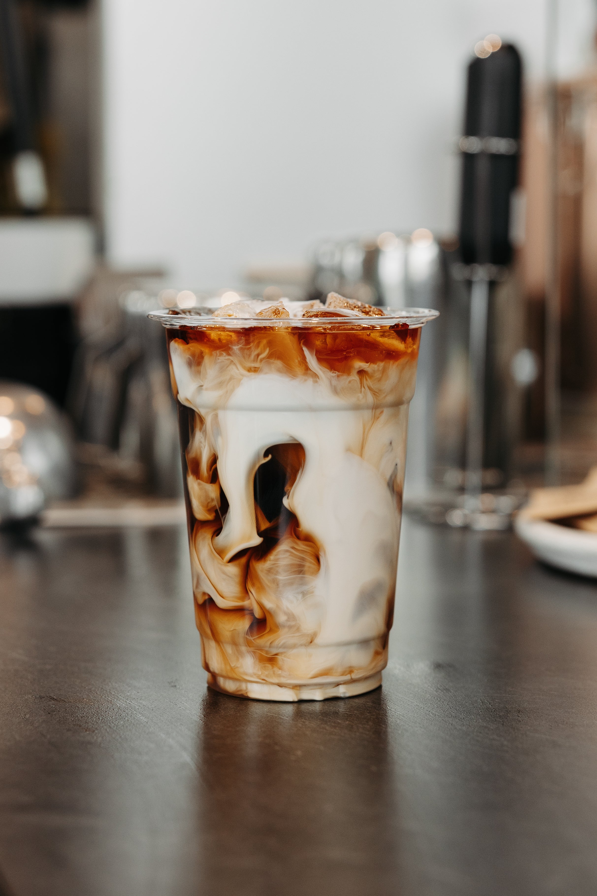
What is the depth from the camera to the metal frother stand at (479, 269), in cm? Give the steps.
Opposite edges: (498, 37), (479, 530)
True size parallel to the image plane ~ 23.2 cm
Size in pixels = sqrt((498 - 479)**2 + (530 - 37)**2) = 493 px
Focal length ~ 1990 px
Distance = focal length * true size / size in pixels = 1990 * 23.2 / 493 = 93.6 cm
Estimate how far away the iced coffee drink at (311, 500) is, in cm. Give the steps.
Opposite edges: (293, 303), (293, 700)
True size parallel to the image plane ~ 12.6 cm
Size in pixels = 700 - 303 = 397 px
Distance = focal length * true size / size in pixels = 1990 * 12.6 / 397 = 63.2 cm
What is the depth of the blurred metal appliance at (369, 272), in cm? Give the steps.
Opposite edges: (312, 268), (442, 270)
True size parallel to the image plane ~ 6.5 cm
Size in pixels = sqrt((442 - 312)**2 + (270 - 268)**2) = 130 px
Distance = focal length * true size / size in pixels = 1990 * 6.5 / 130 = 99.5 cm
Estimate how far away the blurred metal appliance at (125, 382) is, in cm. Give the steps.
Opposite edges: (133, 273), (150, 494)
True size parallel to the image plane ~ 12.3 cm
Size in pixels = sqrt((150 - 133)**2 + (494 - 273)**2) = 222 px
Distance = focal length * true size / size in pixels = 1990 * 12.3 / 222 = 110.3 cm
